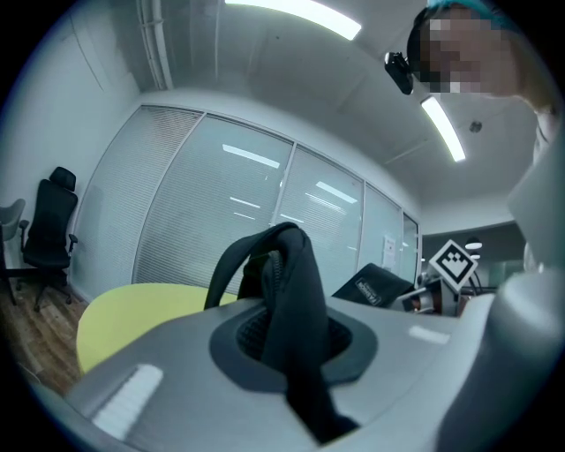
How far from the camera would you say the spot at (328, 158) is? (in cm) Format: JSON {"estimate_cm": 159.4}
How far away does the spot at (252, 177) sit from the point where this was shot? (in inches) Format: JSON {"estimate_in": 49.0}
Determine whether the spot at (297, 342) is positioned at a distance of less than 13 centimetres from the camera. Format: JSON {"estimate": true}
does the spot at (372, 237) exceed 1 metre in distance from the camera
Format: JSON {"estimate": true}
